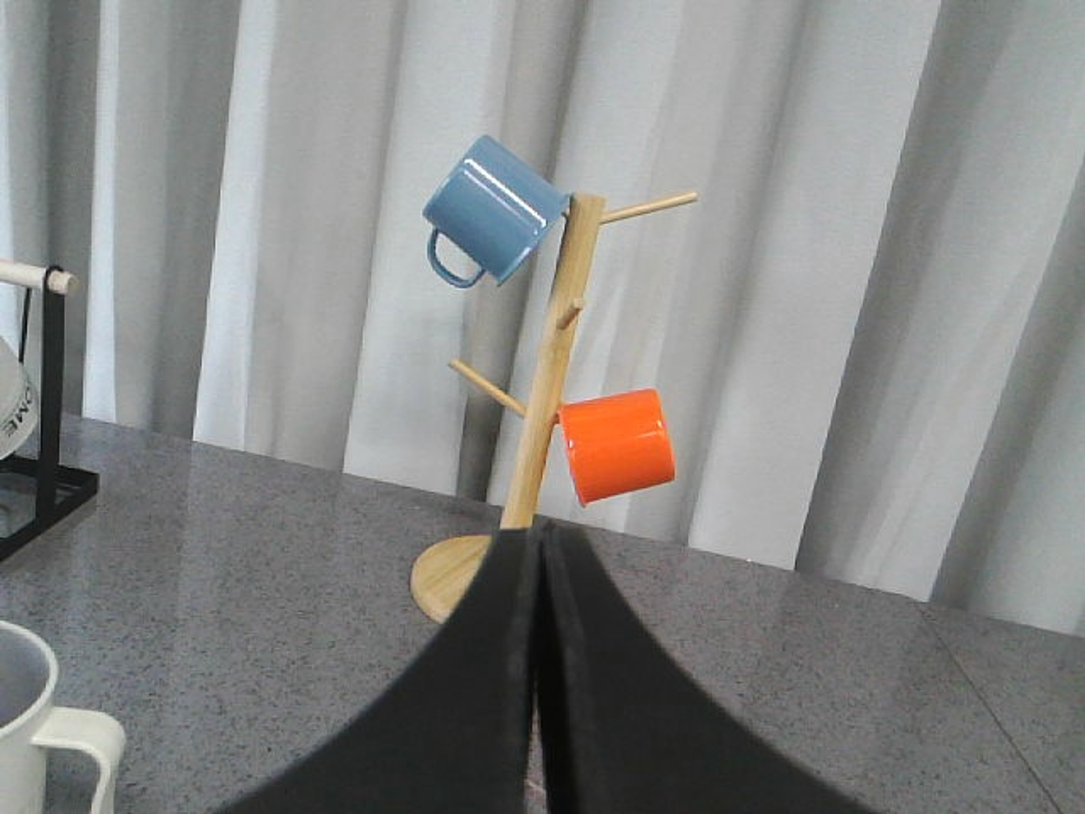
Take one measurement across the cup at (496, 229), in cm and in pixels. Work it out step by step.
True size ≈ 6.7 cm
Edges: (440, 184), (527, 254)
Apparent size = √((527 - 440)² + (254 - 184)²) = 112 px
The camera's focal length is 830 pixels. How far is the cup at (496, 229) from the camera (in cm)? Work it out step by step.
Distance = focal length · true size / apparent size = 830 · 6.7 / 112 = 49.7 cm
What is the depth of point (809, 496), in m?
0.708
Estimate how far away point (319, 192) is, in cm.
70.1
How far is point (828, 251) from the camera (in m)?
0.650
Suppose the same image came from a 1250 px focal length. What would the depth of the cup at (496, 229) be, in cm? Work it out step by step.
Distance = focal length · true size / apparent size = 1250 · 6.7 / 112 = 74.8 cm
